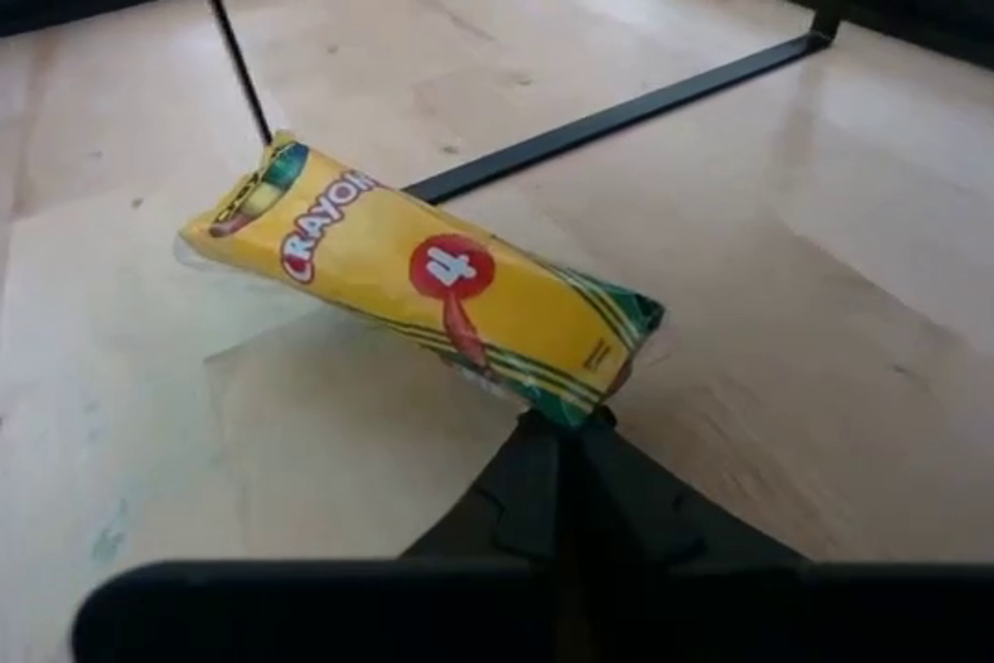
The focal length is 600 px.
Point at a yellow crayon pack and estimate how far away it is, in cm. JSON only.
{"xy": [523, 321], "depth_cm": 10.1}
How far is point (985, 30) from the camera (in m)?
0.20
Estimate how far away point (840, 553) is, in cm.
9.1
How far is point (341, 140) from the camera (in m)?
0.20
